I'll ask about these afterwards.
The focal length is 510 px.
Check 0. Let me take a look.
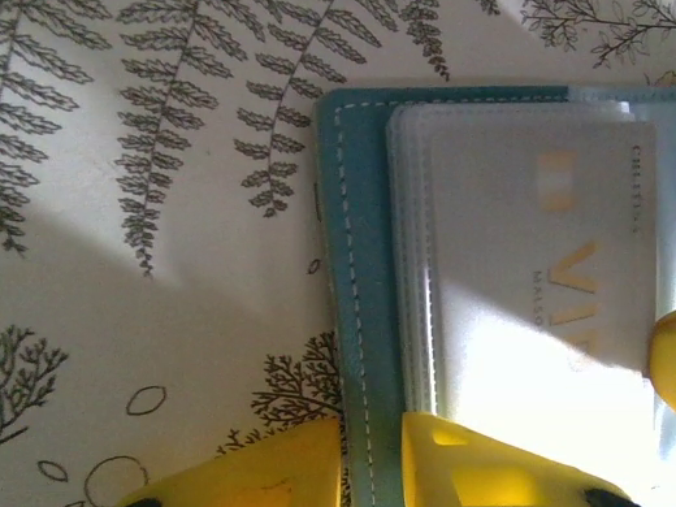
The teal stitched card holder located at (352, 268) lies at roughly 9 centimeters from the camera.
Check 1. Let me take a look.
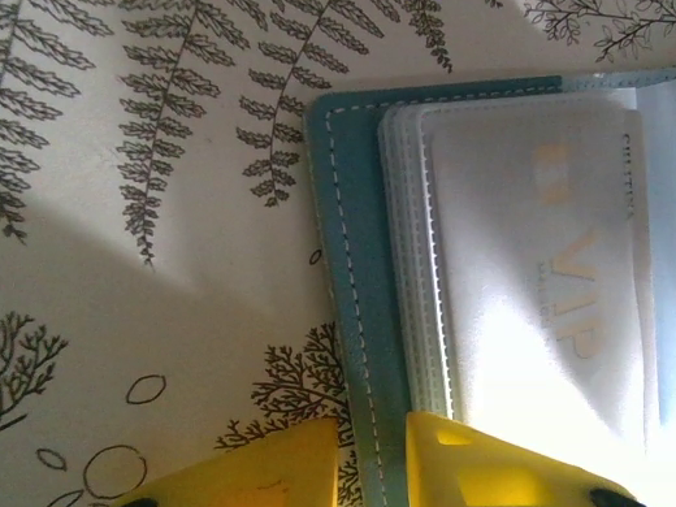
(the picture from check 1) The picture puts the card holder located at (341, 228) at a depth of 9 centimeters.
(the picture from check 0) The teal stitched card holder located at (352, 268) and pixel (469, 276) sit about 2 centimeters from each other.
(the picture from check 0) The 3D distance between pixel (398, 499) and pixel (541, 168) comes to 7 centimeters.
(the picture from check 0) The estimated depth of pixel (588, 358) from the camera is 10 centimeters.
